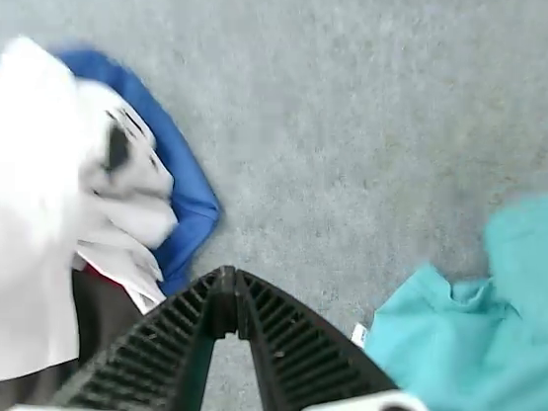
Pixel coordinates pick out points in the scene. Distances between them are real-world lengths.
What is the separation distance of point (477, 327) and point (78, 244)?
255mm

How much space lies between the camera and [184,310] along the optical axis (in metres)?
0.113

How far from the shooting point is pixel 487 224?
317mm

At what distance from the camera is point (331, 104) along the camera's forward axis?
0.336 metres

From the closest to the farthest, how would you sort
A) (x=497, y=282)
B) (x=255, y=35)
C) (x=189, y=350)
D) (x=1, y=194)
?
(x=189, y=350) → (x=1, y=194) → (x=497, y=282) → (x=255, y=35)

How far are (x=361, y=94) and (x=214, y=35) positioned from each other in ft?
0.405

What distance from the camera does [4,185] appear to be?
212 millimetres

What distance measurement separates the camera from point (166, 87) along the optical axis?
343mm

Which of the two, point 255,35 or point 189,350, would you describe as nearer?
point 189,350

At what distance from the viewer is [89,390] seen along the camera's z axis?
83 mm

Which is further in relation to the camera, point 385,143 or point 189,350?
point 385,143

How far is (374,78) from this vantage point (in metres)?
0.339

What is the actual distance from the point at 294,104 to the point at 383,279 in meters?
0.142

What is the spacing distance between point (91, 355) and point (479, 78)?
324 mm

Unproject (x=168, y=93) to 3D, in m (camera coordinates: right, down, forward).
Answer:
(-0.081, -0.086, 0.342)

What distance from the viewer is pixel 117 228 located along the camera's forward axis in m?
0.277

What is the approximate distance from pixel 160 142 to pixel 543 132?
27.4 centimetres

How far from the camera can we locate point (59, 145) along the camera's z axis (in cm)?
23.7

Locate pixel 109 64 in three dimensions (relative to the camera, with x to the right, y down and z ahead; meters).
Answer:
(-0.125, -0.107, 0.337)

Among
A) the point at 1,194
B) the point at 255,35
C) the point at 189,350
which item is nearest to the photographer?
the point at 189,350

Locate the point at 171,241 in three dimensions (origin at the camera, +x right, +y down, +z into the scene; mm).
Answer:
(-71, 25, 309)

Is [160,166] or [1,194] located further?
[160,166]

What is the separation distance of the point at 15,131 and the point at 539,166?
0.336 meters
